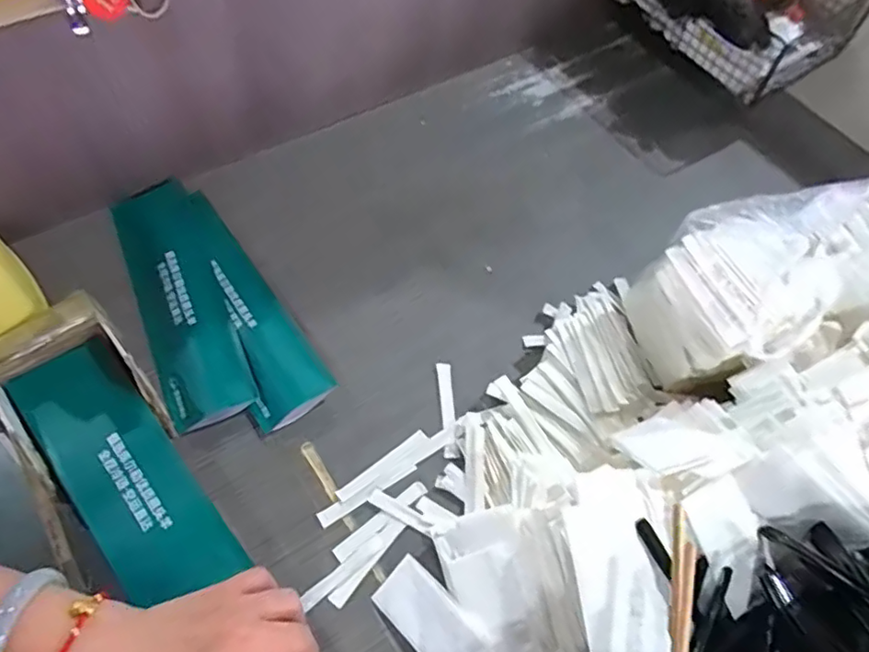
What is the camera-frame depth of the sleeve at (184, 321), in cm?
57.5
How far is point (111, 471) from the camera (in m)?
0.46
